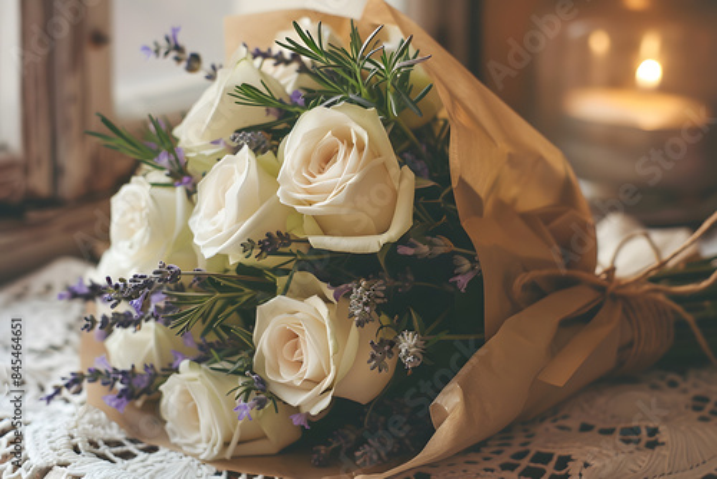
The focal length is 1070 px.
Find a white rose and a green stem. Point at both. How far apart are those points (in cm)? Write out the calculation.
White rose: pixel (346, 179), depth ≈ 43.4 cm
Green stem: pixel (455, 337), depth ≈ 47.1 cm
Offset in the image plane ≈ 8.2 cm
Depth offset = 47.1 - 43.4 = 3.7 cm
Distance = √(offset in the image plane² + depth offset²) = √(8.2² + 3.7²) = 9.0 cm
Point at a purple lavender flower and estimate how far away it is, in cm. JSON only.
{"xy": [426, 248], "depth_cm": 44.9}
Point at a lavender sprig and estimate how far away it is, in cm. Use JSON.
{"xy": [115, 380], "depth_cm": 49.3}
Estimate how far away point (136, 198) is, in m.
0.51
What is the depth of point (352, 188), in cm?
43.2
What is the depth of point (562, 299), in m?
0.51
